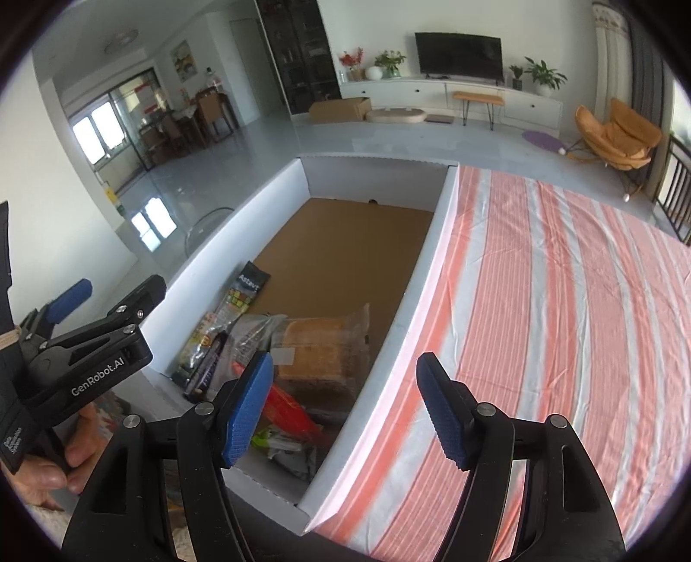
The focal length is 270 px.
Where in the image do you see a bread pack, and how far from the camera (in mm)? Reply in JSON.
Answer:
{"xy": [320, 355], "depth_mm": 277}

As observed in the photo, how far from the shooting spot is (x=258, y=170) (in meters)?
2.190

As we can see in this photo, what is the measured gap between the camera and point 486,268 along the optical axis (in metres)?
0.345

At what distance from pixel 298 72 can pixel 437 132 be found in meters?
1.920

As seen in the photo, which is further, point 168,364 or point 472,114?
point 472,114

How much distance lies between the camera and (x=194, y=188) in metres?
2.364

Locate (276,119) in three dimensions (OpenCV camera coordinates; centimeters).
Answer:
(-95.4, -242.7, 325.7)

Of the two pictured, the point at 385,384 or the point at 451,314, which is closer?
the point at 385,384

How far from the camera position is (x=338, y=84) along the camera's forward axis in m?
2.440

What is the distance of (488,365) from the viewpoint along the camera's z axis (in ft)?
0.858

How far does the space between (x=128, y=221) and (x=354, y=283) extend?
11.325 ft

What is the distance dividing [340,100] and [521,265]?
2.863 meters

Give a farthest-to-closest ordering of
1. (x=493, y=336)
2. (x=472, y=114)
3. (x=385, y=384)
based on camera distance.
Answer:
(x=472, y=114)
(x=493, y=336)
(x=385, y=384)

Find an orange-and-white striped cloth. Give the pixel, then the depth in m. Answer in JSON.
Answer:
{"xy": [562, 303], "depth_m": 0.279}

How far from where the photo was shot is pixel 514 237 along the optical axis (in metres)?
0.369

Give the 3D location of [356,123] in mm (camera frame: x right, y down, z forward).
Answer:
(154, -1690, 2408)

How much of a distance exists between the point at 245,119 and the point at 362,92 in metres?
2.067

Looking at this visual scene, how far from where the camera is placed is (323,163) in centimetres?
45.5

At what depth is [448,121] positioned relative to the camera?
208.7 cm
